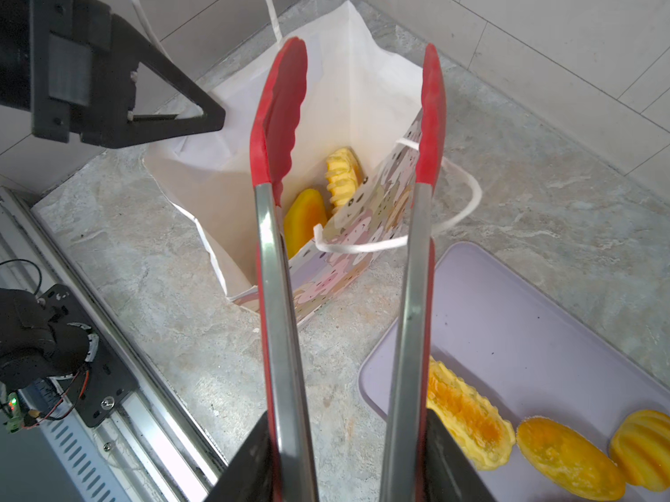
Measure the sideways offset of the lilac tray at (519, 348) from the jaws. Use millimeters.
244mm right
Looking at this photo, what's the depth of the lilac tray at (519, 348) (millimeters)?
418mm
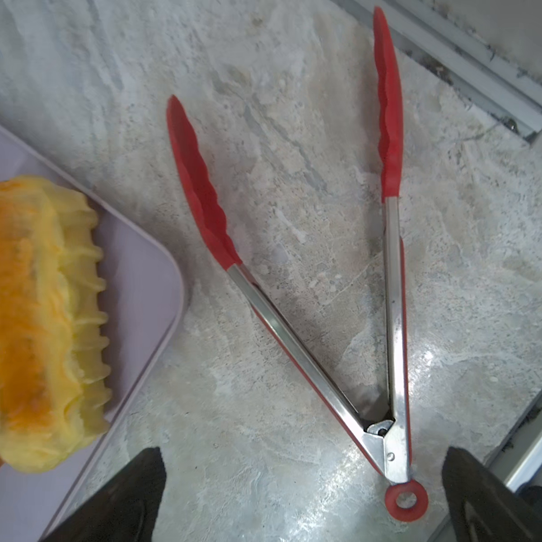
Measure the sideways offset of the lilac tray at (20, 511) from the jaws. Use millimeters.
178mm left
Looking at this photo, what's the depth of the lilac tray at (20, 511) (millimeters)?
194mm
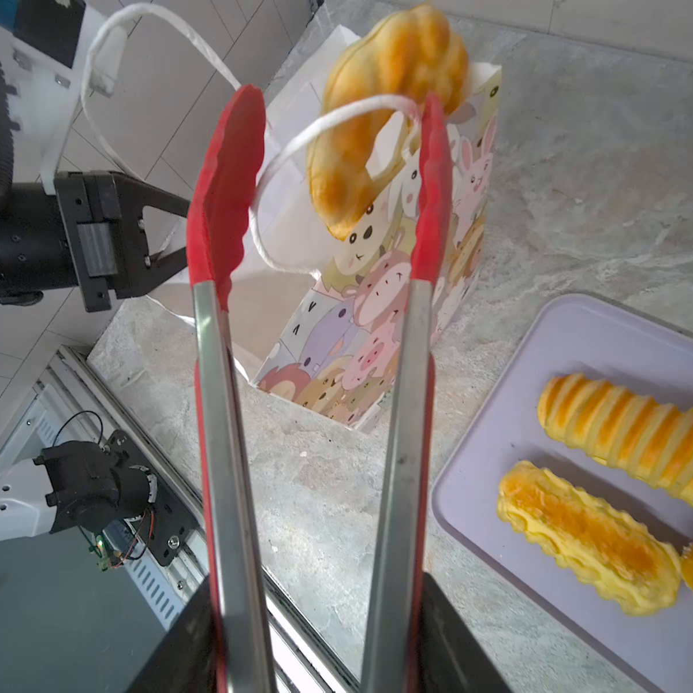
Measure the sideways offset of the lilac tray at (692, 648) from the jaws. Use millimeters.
313mm right
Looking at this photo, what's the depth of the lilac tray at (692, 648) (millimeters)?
319mm
